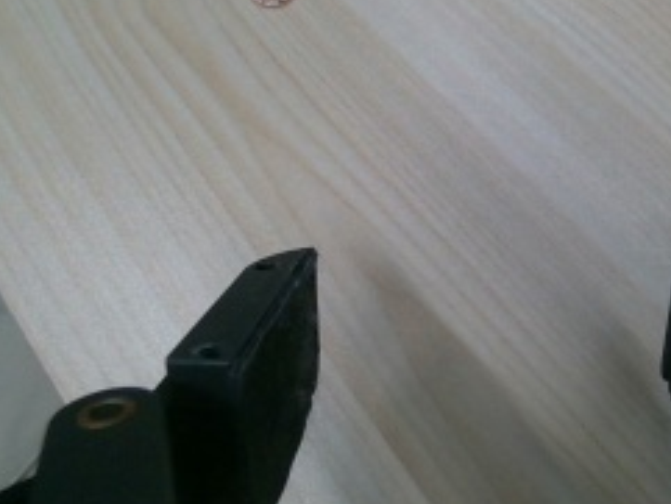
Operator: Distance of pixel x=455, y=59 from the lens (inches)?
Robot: 5.5 inches
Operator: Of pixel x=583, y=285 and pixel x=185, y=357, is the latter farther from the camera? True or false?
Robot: false
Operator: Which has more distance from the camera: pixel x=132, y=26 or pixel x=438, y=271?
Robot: pixel x=132, y=26
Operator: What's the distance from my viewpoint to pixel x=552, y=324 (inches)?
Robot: 4.6 inches
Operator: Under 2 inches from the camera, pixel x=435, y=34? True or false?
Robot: false
